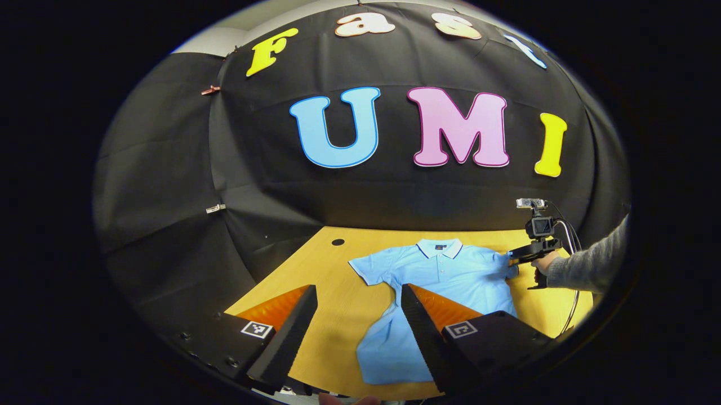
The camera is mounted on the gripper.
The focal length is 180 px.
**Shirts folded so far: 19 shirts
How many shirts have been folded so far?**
19 shirts

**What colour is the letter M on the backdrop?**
Pink with a darker pink edge

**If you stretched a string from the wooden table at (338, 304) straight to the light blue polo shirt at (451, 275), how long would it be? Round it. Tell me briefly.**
Close to 0.33 m.

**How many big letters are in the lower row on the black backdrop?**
There are three letters in the lower row.

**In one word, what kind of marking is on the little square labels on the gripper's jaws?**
Fiducial

